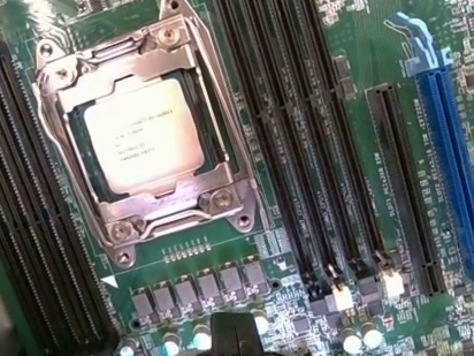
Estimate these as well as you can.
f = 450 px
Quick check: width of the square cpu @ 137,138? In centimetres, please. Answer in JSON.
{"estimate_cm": 4.3}

